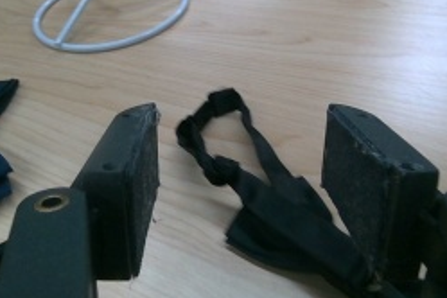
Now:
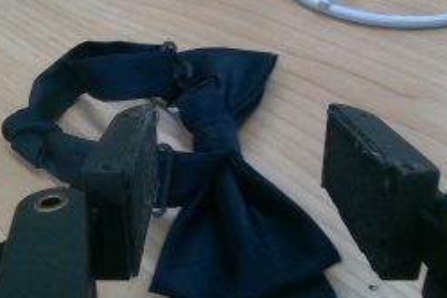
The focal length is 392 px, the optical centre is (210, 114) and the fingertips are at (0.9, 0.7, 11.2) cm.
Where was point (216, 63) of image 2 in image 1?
out of view
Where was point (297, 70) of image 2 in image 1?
[34, 87]
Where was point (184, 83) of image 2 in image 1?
out of view
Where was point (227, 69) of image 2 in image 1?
out of view
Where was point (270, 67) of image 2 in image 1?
[12, 87]
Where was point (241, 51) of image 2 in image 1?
out of view
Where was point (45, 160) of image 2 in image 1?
out of view
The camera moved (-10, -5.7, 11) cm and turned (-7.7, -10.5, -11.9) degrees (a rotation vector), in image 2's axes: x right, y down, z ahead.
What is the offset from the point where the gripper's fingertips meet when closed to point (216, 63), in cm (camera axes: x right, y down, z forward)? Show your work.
Same point in image 1: out of view, so can't triangulate
Depth ≈ 16.0 cm
Right of the camera = (x − centre x) × depth / focal length = (216 − 210) × 16.0 / 392 = 0.2 cm
Down from the camera = (y − centre y) × depth / focal length = (63 − 114) × 16.0 / 392 = -2.1 cm
Offset = (right, down, depth) − fingertips = (0.2, -2.1, 16.0) − (0.9, 0.7, 11.2) = (-0.7, -2.8, 4.8) cm
Between the fingers? no
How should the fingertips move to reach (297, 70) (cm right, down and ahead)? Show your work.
Same point in image 1: (34, 87)
Lens distortion: small
With the camera's turn undone = (34, 87) rotated by (7.7, 10.5, 11.9) degrees = (125, 9)
Parallax in x = 125 − 297 = -172 px
Pixels from centre = 125 − 210 = -85 px
Depth = (focal length × move right − pixels from centre × move ahead) / parallax = (392 × (-10) − (-85) × 11) / (-172) = (-3920 − (-935)) / (-172) = -2985 / (-172) = 17.4 cm
Right of the camera = (x − centre x) × depth / focal length = (297 − 210) × 17.4 / 392 = 3.9 cm
Down from the camera = (y − centre y) × depth / focal length = (70 − 114) × 17.4 / 392 = -2.0 cm
Offset = (right, down, depth) − fingertips = (3.9, -2.0, 17.4) − (0.9, 0.7, 11.2) = (3.0, -2.7, 6.2) cm
Between the fingers? no
